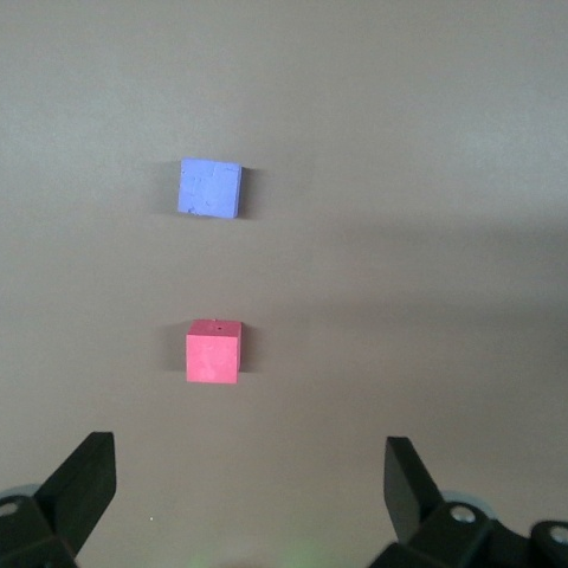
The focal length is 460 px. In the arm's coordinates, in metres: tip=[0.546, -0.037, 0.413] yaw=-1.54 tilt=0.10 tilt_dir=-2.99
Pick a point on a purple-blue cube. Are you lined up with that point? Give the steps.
Purple-blue cube: pixel (208, 189)
Where the gripper would land: (266, 276)
Error right in the image: about -0.059 m
Error up in the image: about 0.106 m
Image right, in the arm's axes = (cos(yaw), sin(yaw)) = (cos(-1.54), sin(-1.54)) = (0.031, -1.000)
Image up, in the arm's axes = (-sin(yaw), cos(yaw)) = (1.000, 0.031)
Move = error right * image right + error up * image up = -0.059 * (0.031, -1.000) + 0.106 * (1.000, 0.031) = (0.104, 0.062) m
Target = tip + move = (0.546, -0.037) + (0.104, 0.062) = (0.650, 0.025) m
Length of the move = sqrt(0.104^2 + 0.062^2) = 0.121 m
Lined up (within 0.02 m)? 0.121 >= 0.02, so no
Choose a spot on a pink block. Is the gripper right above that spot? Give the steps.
Pink block: pixel (213, 340)
Where the gripper would land: (266, 276)
Error right in the image: about -0.062 m
Error up in the image: about -0.065 m
Image right, in the arm's axes = (cos(yaw), sin(yaw)) = (cos(-1.54), sin(-1.54)) = (0.031, -1.000)
Image up, in the arm's axes = (-sin(yaw), cos(yaw)) = (1.000, 0.031)
Move = error right * image right + error up * image up = -0.062 * (0.031, -1.000) + (-0.065) * (1.000, 0.031) = (-0.067, 0.060) m
Target = tip + move = (0.546, -0.037) + (-0.067, 0.060) = (0.479, 0.023) m
Length of the move = sqrt((-0.067)^2 + 0.060^2) = 0.090 m
Lined up (within 0.02 m)? 0.090 >= 0.02, so no
